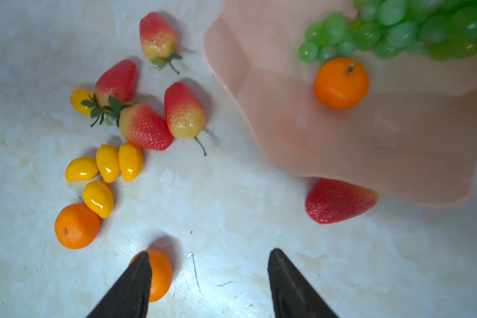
To get my fingers lined up with the fruit bowl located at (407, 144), which way and how far do I move sideways? Answer in millimetres. Just the number. Count right as positive.
+154
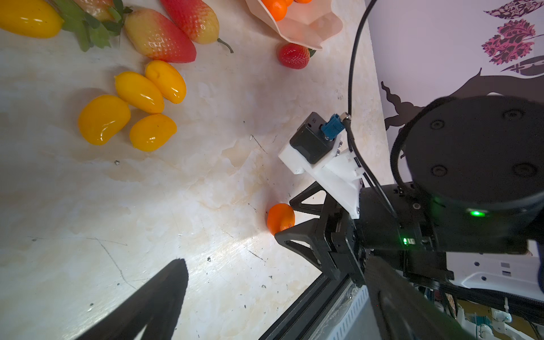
To get my fingers lined up with the small strawberry located at (293, 55), which way and how far do I move sideways? Answer in millimetres. Just the number. Use signs: + is right.
+31
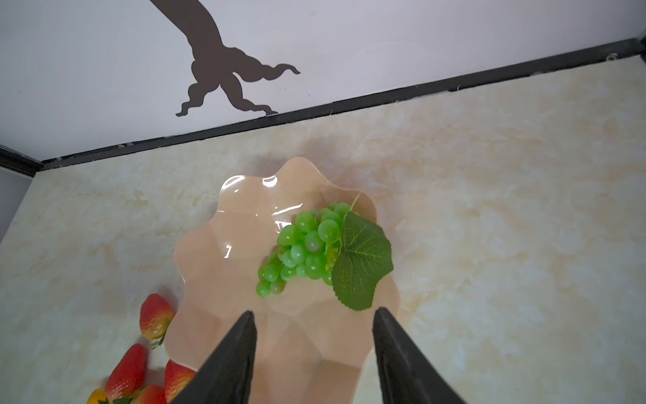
To get my fingers lined up with the fruit bowl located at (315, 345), which way and how far do I move sideways? Answer in millimetres. Just the number. Use signs: + is right.
-2
